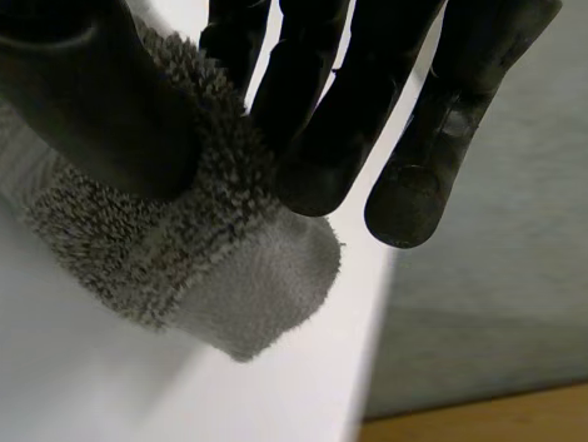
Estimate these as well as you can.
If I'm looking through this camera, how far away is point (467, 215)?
Depth: 72.9 cm.

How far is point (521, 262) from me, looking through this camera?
Around 74.5 cm.

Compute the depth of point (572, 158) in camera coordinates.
It's about 64.3 cm away.

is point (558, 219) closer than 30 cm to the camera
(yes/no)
No

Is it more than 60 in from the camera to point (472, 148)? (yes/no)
No

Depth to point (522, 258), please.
It's about 74.2 cm away.

